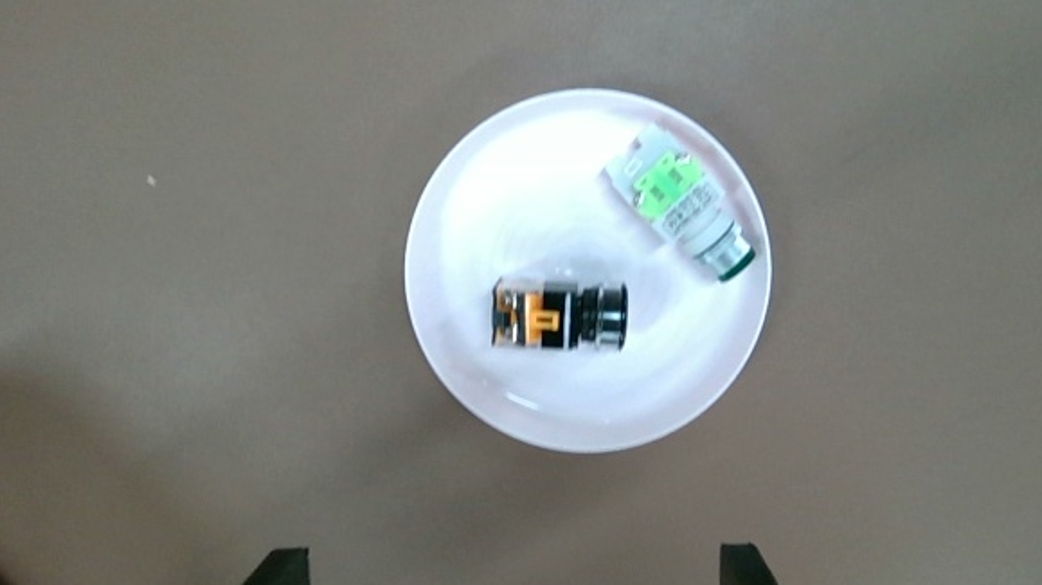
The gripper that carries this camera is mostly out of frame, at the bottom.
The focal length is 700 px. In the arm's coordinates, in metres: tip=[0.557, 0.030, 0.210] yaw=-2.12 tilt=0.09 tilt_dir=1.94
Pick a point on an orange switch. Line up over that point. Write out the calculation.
Orange switch: at (551, 319)
Going straight down, the gripper lands at: (554, 357)
Offset right in the picture ~ -0.001 m
Offset up in the picture ~ 0.019 m
Picture right, in the arm's axes = (cos(yaw), sin(yaw)) = (cos(-2.12), sin(-2.12)) = (-0.522, -0.853)
Picture up, in the arm's axes = (-sin(yaw), cos(yaw)) = (0.853, -0.522)
Move = offset right * picture right + offset up * picture up = -0.001 * (-0.522, -0.853) + 0.019 * (0.853, -0.522) = (0.017, -0.009) m
Target = tip + move = (0.557, 0.030) + (0.017, -0.009) = (0.574, 0.021) m
Length of the move = sqrt(0.017**2 + (-0.009)**2) = 0.019 m
Already lined up (within 0.02 m)? 0.019 < 0.02, so yes
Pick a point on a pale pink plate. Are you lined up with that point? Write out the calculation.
Pale pink plate: at (521, 195)
Going straight down, the gripper lands at: (554, 357)
Offset right in the picture ~ -0.018 m
Offset up in the picture ~ 0.078 m
Picture right, in the arm's axes = (cos(yaw), sin(yaw)) = (cos(-2.12), sin(-2.12)) = (-0.522, -0.853)
Picture up, in the arm's axes = (-sin(yaw), cos(yaw)) = (0.853, -0.522)
Move = offset right * picture right + offset up * picture up = -0.018 * (-0.522, -0.853) + 0.078 * (0.853, -0.522) = (0.076, -0.025) m
Target = tip + move = (0.557, 0.030) + (0.076, -0.025) = (0.633, 0.005) m
Length of the move = sqrt(0.076**2 + (-0.025)**2) = 0.080 m
Lined up (within 0.02 m)? 0.080 >= 0.02, so no
